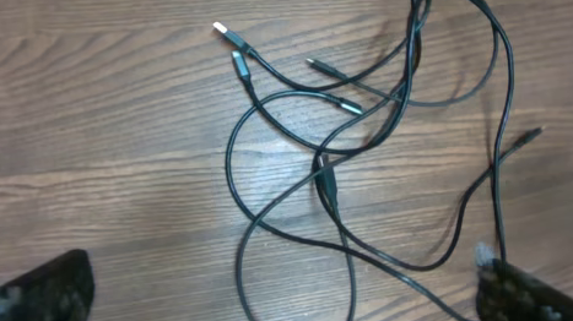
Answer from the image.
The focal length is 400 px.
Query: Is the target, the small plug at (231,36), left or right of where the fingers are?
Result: left
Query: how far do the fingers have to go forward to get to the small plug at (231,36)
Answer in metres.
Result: 0.314
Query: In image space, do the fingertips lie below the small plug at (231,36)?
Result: yes
